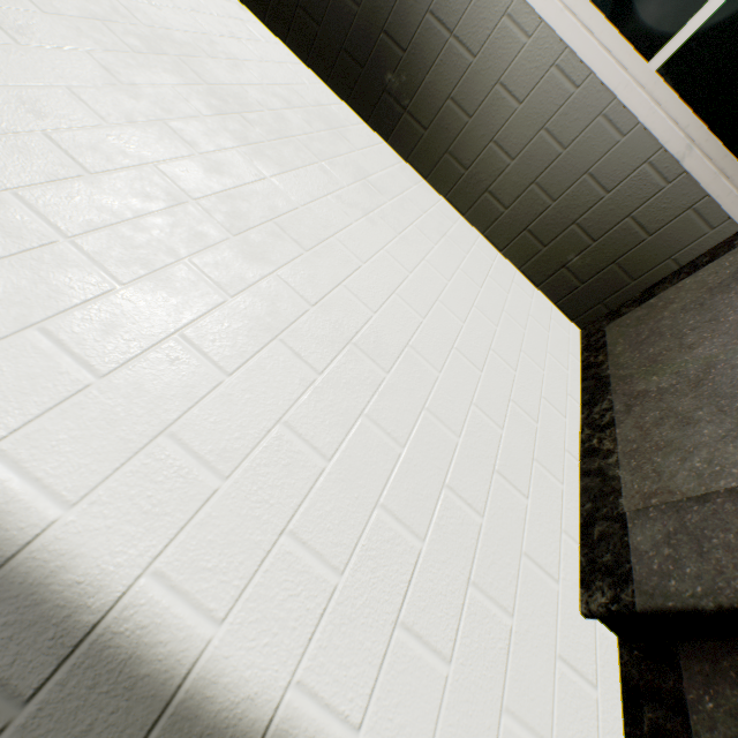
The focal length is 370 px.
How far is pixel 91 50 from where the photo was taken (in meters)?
1.28

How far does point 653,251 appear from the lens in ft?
6.77

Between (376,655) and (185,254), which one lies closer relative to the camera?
(376,655)

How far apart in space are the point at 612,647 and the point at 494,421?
0.77 m

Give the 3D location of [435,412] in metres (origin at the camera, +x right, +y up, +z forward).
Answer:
(0.23, -0.15, 1.27)

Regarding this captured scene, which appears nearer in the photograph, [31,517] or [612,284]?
[31,517]

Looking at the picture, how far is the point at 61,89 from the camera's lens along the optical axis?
1.11 m

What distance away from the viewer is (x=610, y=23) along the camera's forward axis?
1.78 m

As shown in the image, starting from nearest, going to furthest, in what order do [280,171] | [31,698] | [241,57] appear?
[31,698]
[280,171]
[241,57]

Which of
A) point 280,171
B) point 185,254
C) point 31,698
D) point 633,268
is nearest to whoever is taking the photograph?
point 31,698

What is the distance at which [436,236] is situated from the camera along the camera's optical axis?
2010 millimetres

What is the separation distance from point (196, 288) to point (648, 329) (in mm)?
2089

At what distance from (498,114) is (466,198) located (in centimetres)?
45

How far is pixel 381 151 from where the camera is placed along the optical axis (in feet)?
7.24

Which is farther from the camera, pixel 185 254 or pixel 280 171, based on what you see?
pixel 280 171

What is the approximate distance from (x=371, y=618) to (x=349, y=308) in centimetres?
92

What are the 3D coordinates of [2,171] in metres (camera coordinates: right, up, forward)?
(-0.88, 0.47, 0.88)

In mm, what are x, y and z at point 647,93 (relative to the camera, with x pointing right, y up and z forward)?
(1354, 1337, 1794)

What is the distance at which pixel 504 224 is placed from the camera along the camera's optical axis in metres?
2.30

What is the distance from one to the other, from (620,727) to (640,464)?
78 cm

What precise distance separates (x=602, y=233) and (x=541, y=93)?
81 centimetres

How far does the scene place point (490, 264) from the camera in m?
2.22

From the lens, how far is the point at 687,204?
1891mm
